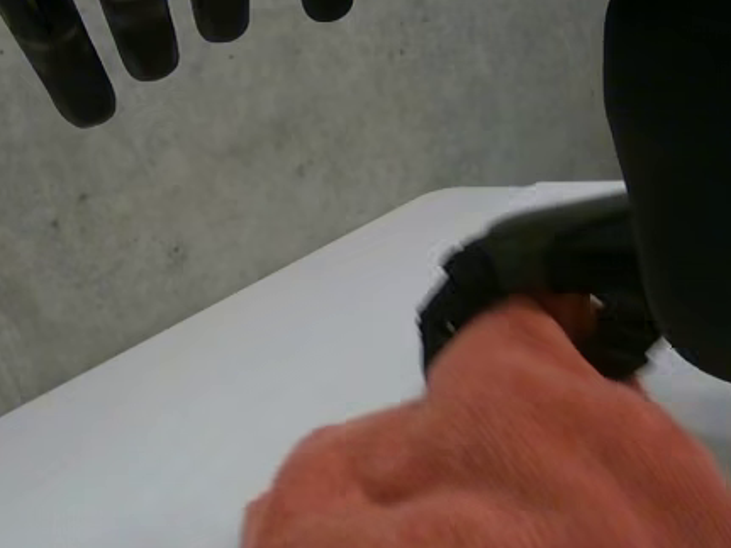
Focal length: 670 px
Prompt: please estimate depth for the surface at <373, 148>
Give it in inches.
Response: 37.1 in

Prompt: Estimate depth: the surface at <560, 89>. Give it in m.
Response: 1.255 m

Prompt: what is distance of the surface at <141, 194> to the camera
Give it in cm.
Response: 71.1 cm

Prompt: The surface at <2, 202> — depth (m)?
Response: 0.617 m

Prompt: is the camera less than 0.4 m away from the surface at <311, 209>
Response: no

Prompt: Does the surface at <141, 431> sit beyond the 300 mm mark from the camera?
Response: yes

